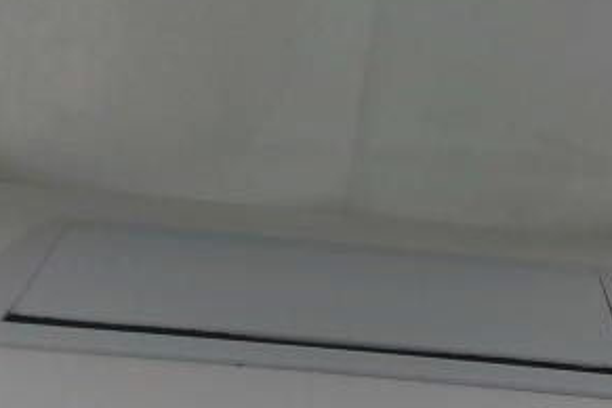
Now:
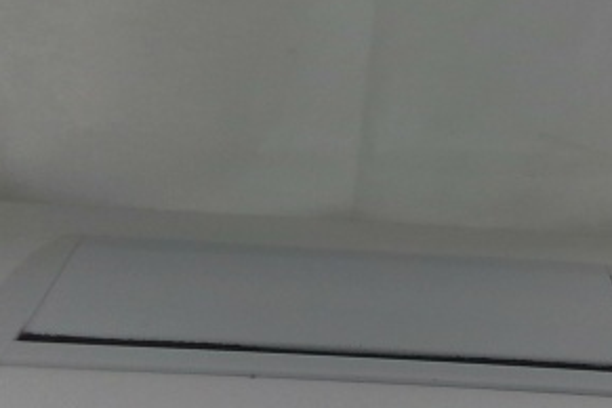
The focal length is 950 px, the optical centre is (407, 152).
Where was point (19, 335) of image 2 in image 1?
[6, 316]
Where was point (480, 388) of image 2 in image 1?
[467, 384]
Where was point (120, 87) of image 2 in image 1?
[115, 71]
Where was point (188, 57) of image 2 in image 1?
[184, 44]
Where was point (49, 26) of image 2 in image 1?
[46, 7]
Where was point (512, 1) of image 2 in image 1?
out of view
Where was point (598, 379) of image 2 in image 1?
[584, 380]
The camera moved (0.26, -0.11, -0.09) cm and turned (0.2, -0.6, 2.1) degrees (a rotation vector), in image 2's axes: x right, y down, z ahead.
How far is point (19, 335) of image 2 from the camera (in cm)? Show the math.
Same point in image 1: (6, 316)
Lens distortion: small
With the camera's turn undone = (6, 316) rotated by (-0.2, 0.6, -2.1) degrees = (24, 333)
Disparity in x = 24 - 19 = 5 px, too small to triangulate
Estimated depth ≈ 44.6 cm
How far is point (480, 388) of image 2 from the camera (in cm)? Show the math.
Same point in image 1: (467, 384)
Lens distortion: small
With the camera's turn undone = (467, 384) rotated by (-0.2, 0.6, -2.1) degrees = (486, 385)
Disparity in x = 486 - 480 = 6 px, too small to triangulate
Estimated depth ≈ 42.9 cm
